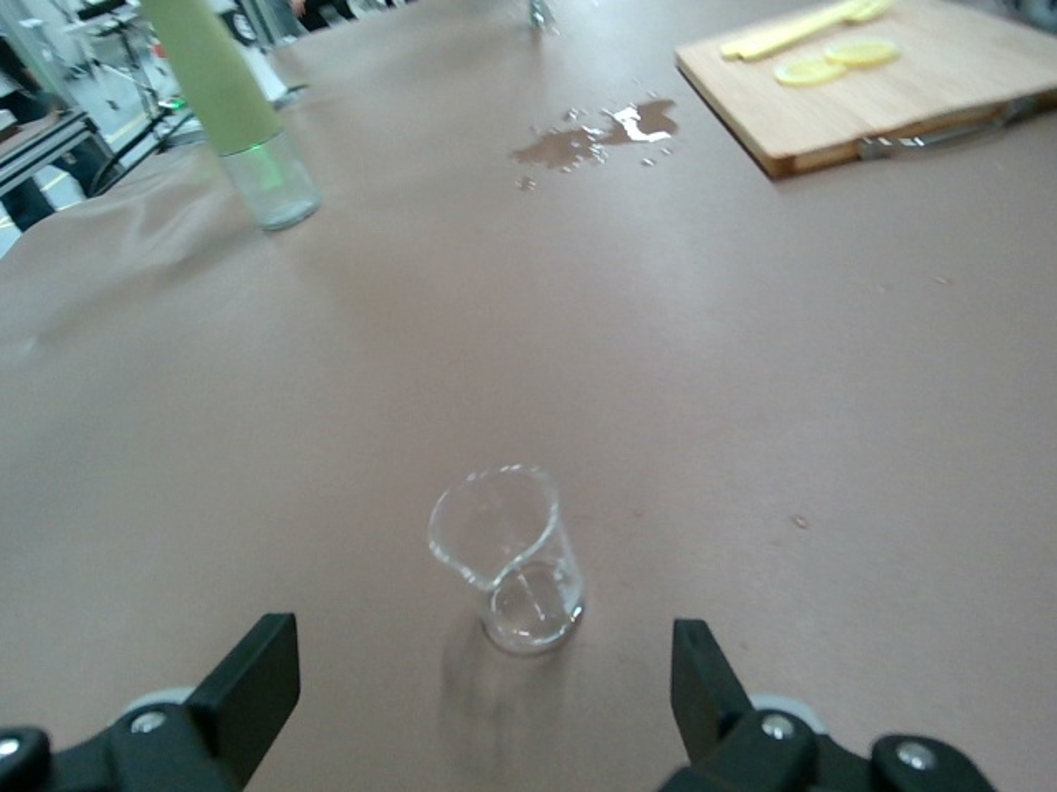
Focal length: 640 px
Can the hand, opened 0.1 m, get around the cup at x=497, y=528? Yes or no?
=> Yes.
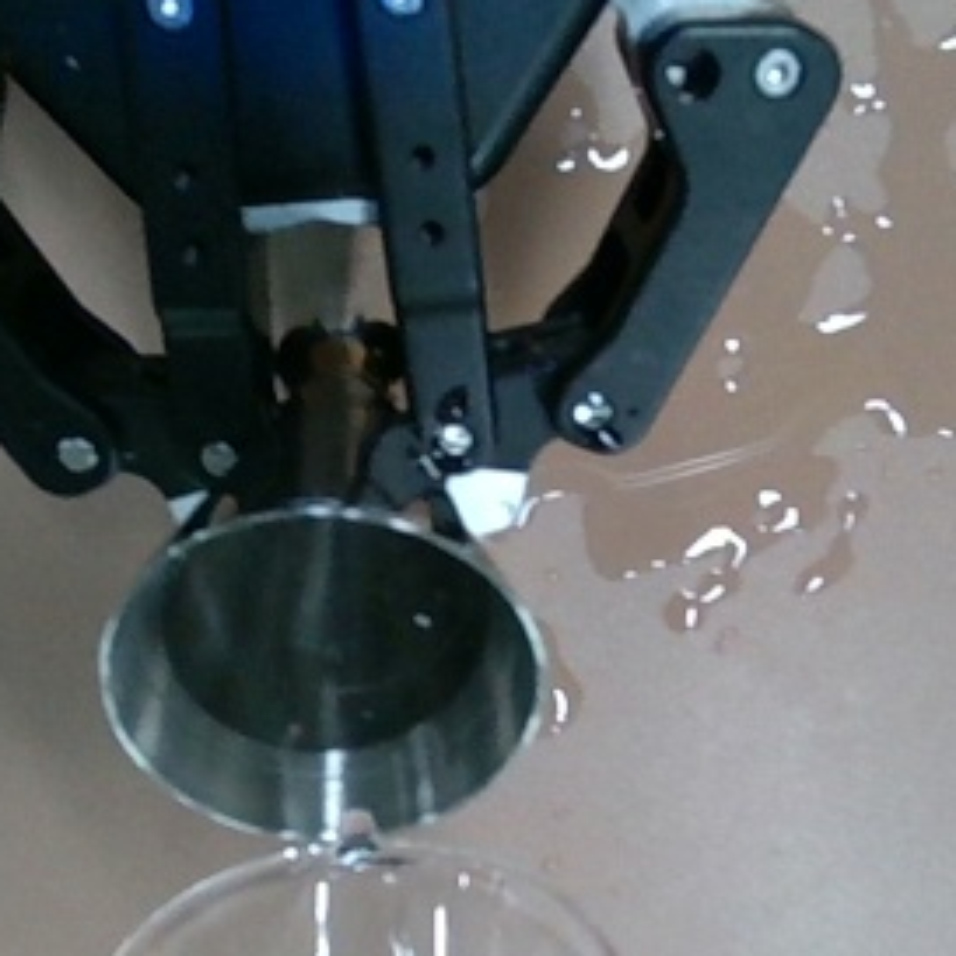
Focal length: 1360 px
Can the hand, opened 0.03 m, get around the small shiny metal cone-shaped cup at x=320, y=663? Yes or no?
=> No.
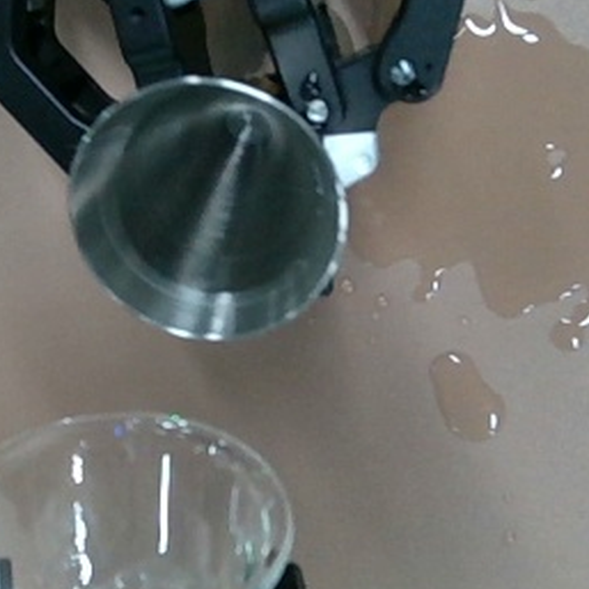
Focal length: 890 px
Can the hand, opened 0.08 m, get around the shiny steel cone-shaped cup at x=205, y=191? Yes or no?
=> Yes.
